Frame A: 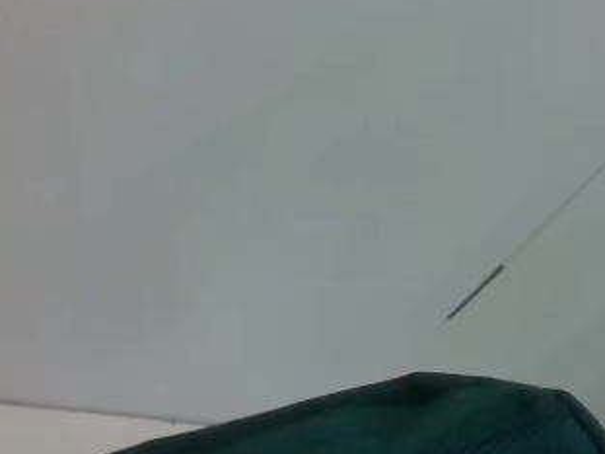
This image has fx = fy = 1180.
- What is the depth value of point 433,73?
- 47.3 cm.
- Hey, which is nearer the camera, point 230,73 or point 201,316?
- Point 230,73.
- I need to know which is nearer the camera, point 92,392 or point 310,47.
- Point 310,47.
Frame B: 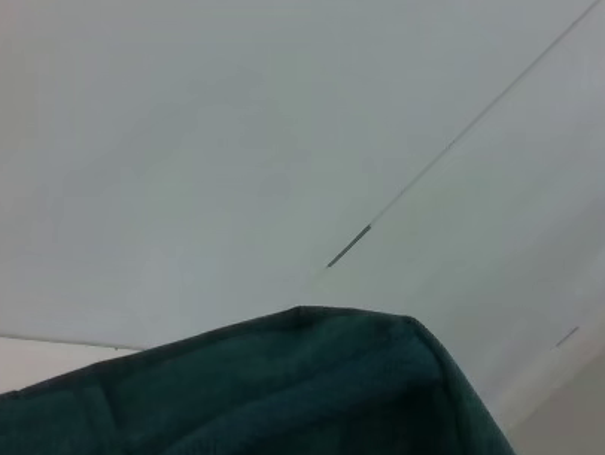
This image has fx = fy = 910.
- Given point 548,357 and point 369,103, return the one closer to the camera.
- Point 369,103.
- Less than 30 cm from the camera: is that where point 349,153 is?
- No.
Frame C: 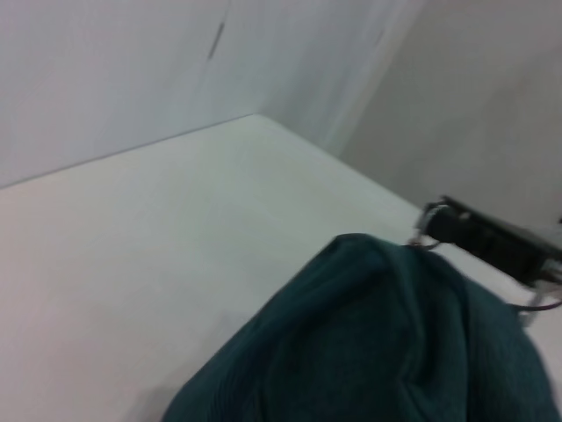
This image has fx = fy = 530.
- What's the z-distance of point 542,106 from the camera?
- 154.9 cm.
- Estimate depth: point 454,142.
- 166.6 cm.
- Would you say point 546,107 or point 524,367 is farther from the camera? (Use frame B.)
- Point 524,367.
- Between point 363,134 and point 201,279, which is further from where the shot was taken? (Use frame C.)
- Point 363,134.
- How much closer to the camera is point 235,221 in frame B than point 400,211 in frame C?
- 26.8 cm.
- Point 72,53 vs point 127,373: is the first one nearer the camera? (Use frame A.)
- Yes.
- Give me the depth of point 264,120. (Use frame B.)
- 47.4 cm.
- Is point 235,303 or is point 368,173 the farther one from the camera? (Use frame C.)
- Point 368,173.
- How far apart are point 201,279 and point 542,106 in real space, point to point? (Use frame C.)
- 140.5 cm.
